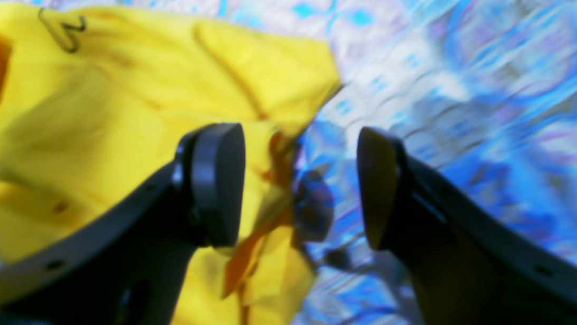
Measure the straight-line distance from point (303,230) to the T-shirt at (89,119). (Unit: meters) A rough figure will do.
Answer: 0.16 m
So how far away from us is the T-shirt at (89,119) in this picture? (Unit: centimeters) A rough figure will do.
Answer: 19 cm
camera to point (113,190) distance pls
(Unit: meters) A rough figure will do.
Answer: 0.19 m
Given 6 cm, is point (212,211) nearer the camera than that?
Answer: No
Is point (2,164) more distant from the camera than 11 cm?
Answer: Yes
